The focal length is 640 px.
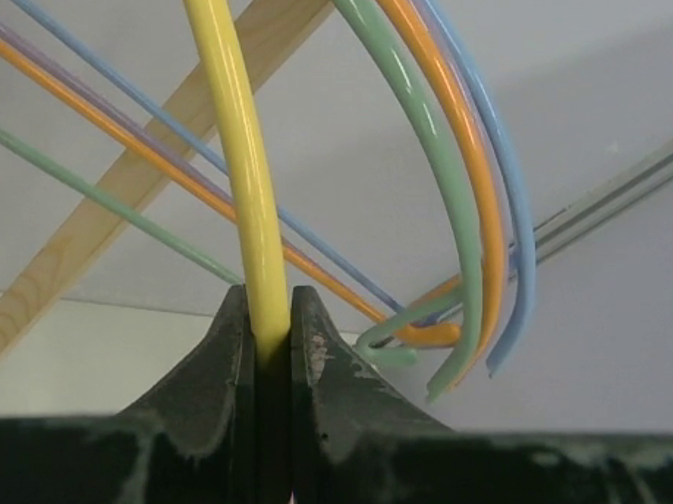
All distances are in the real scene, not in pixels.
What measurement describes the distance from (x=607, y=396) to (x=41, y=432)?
2.743 ft

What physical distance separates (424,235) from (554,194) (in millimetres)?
166

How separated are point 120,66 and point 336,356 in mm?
369

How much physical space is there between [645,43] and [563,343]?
0.387 metres

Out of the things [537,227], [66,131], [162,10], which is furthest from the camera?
[537,227]

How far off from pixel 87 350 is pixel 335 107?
331mm

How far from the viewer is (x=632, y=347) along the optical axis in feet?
2.540

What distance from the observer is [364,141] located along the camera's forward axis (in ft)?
1.884

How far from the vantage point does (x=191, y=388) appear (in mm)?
86

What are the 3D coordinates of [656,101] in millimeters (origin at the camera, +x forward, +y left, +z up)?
(678, -331, 157)

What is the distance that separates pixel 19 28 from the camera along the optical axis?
0.356 metres

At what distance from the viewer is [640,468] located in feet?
0.114

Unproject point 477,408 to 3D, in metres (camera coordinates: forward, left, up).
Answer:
(0.885, -0.188, -0.210)

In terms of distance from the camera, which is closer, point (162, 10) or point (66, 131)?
point (162, 10)

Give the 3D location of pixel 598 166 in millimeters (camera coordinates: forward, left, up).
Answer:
(759, -304, 101)

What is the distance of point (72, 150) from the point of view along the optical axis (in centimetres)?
45.6

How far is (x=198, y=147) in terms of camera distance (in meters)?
0.264

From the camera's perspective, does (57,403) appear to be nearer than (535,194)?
Yes

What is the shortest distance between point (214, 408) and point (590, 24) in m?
0.553

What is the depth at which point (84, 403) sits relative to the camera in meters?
0.567

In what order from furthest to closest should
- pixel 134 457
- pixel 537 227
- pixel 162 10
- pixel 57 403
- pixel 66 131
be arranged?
1. pixel 537 227
2. pixel 57 403
3. pixel 66 131
4. pixel 162 10
5. pixel 134 457

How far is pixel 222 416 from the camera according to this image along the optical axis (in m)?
0.076

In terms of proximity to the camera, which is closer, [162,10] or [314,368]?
[314,368]
